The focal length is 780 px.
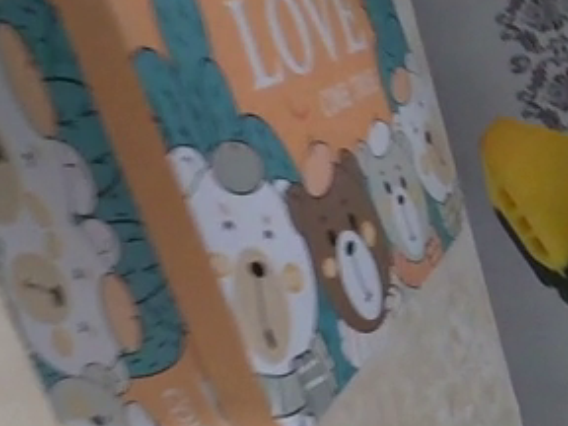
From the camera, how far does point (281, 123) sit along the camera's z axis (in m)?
0.211

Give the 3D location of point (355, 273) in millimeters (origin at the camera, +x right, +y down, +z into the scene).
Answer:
(20, 17, 226)

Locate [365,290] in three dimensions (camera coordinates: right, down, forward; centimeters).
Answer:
(2.3, 2.2, 22.8)

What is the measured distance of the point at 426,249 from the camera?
277mm

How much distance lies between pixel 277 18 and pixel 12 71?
78mm

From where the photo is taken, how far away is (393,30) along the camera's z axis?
0.994ft

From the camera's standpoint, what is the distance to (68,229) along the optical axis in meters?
0.187

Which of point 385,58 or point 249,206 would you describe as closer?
point 249,206

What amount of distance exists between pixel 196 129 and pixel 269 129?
0.109 feet

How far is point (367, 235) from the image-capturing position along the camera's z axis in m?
0.239

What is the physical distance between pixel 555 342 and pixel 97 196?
50.2 centimetres

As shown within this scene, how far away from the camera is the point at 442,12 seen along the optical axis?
63.7 centimetres

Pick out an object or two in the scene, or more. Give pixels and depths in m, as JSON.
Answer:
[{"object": "box", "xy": [194, 176], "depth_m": 0.170}]

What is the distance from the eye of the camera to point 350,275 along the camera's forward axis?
0.222 m

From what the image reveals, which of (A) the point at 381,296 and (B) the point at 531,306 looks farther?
(B) the point at 531,306

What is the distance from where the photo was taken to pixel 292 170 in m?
0.210

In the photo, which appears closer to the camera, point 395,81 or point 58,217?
point 58,217
